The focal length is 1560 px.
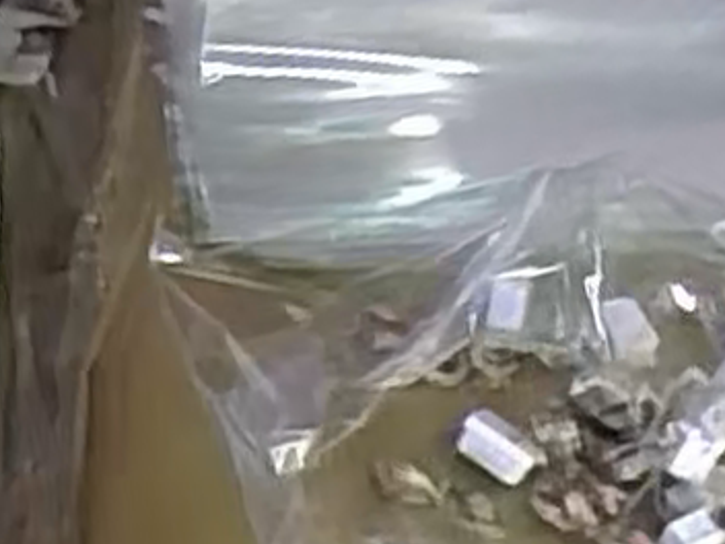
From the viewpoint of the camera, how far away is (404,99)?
2.197 ft

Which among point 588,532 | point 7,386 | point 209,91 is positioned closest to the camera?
point 588,532

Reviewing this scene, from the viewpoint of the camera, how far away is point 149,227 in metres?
0.59

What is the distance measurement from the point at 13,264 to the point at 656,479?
266 millimetres

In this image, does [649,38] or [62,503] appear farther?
[649,38]

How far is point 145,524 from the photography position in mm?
496

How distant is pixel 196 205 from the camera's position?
60.6 centimetres

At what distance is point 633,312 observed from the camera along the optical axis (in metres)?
0.59

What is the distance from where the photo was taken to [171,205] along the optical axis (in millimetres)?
605

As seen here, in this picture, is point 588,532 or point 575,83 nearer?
point 588,532

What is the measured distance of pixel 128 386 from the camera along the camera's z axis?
0.54 metres

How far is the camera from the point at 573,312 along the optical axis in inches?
22.70

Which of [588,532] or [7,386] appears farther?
[7,386]

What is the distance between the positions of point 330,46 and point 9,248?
16.4 cm

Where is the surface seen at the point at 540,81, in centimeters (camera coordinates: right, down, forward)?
(7.5, -8.1, 68.4)

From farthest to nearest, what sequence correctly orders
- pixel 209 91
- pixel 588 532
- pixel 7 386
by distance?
pixel 209 91
pixel 7 386
pixel 588 532

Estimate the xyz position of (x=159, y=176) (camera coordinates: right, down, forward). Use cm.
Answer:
(-8.0, -3.8, 61.4)

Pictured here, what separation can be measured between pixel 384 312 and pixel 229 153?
0.340ft

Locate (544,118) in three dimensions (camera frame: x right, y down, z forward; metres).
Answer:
(0.076, -0.065, 0.682)

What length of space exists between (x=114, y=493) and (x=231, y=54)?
23.0cm

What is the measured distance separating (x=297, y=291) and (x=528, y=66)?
170mm

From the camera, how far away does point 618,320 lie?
58.7 centimetres

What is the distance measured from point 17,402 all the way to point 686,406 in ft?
0.78
